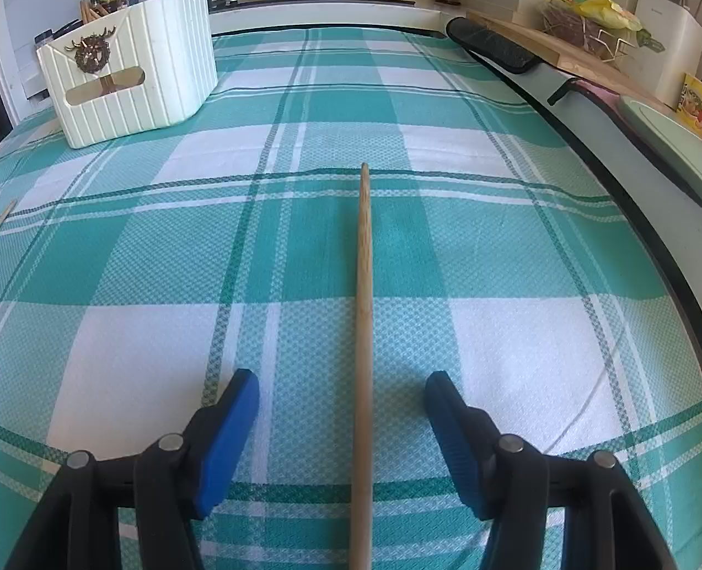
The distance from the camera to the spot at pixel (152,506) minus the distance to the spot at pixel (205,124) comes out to -0.203 metres.
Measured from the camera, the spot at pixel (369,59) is 0.381 metres away.
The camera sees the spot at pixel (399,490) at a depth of 0.099 metres.
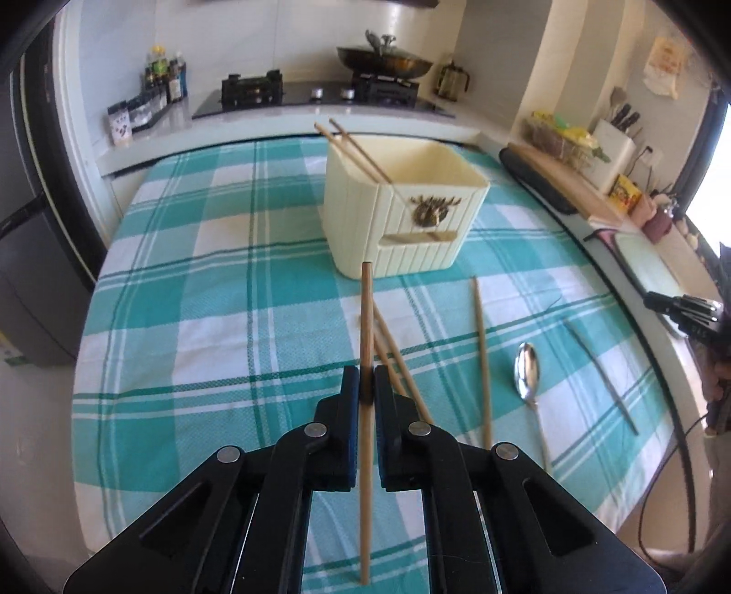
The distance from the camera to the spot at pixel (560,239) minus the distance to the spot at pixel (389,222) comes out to 0.211 metres.
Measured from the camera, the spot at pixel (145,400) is 0.197 metres away.
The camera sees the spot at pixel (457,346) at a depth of 0.288 metres.
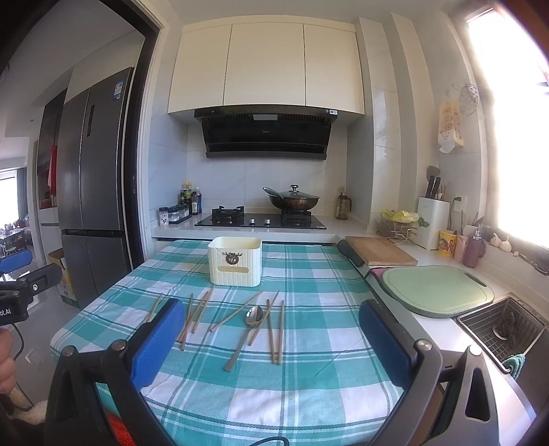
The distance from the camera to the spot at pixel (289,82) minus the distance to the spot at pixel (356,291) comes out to 0.417 metres.
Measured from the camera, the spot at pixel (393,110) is 0.942 metres away.
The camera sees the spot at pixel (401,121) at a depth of 0.939 metres.
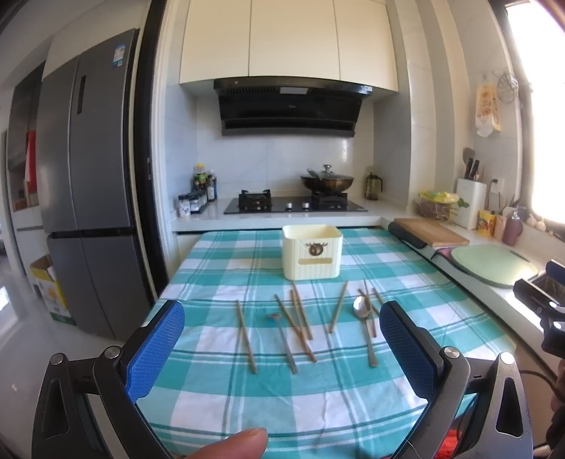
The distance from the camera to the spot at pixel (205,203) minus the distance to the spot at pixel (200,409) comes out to 1.082 metres.
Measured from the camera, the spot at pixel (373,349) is 0.376 metres away.
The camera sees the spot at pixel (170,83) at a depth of 0.870 metres.
